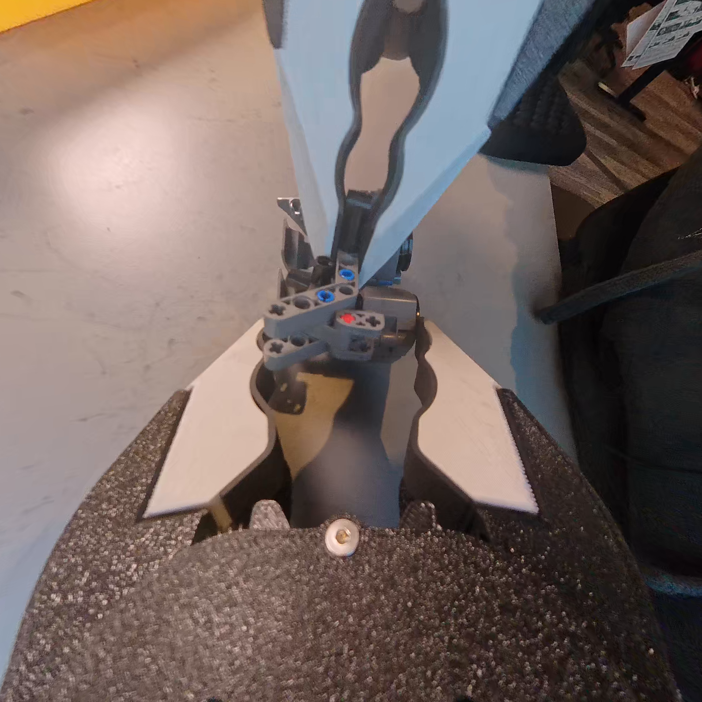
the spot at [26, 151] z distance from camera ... 14.0 centimeters
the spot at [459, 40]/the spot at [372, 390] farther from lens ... the spot at [372, 390]
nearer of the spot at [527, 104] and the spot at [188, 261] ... the spot at [188, 261]
